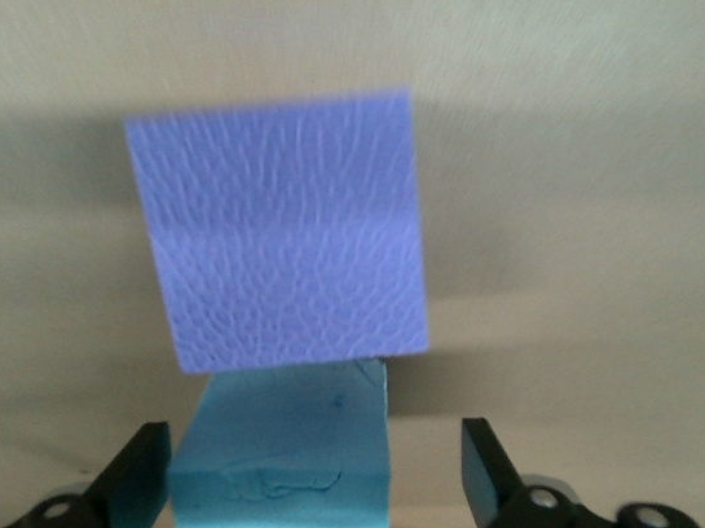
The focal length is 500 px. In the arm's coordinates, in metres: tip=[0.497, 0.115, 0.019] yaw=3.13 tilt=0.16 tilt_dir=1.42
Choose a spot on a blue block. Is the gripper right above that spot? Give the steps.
Blue block: at (280, 475)
Going straight down, the gripper lands at: (318, 436)
Offset right in the image: about -0.006 m
Offset up in the image: about 0.018 m (measured in the arm's xy plane; from this camera angle, the point appears below the landing spot)
Image right, in the arm's axes = (cos(yaw), sin(yaw)) = (cos(3.13), sin(3.13)) = (-1.000, 0.012)
Image up, in the arm's axes = (-sin(yaw), cos(yaw)) = (-0.012, -1.000)
Move = offset right * image right + offset up * image up = -0.006 * (-1.000, 0.012) + 0.018 * (-0.012, -1.000) = (0.006, -0.018) m
New position = tip + move = (0.497, 0.115) + (0.006, -0.018) = (0.503, 0.097) m
Distance to move = sqrt(0.006^2 + (-0.018)^2) = 0.019 m
Lined up (within 0.02 m)? 0.019 < 0.02, so yes
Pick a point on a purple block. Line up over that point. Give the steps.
Purple block: at (283, 210)
Going straight down, the gripper lands at: (318, 436)
Offset right in the image: about -0.003 m
Offset up in the image: about 0.082 m
Image right, in the arm's axes = (cos(yaw), sin(yaw)) = (cos(3.13), sin(3.13)) = (-1.000, 0.012)
Image up, in the arm's axes = (-sin(yaw), cos(yaw)) = (-0.012, -1.000)
Move = offset right * image right + offset up * image up = -0.003 * (-1.000, 0.012) + 0.082 * (-0.012, -1.000) = (0.002, -0.082) m
New position = tip + move = (0.497, 0.115) + (0.002, -0.082) = (0.499, 0.033) m
Distance to move = sqrt(0.002^2 + (-0.082)^2) = 0.082 m
Already lined up (within 0.02 m)? 0.082 >= 0.02, so no
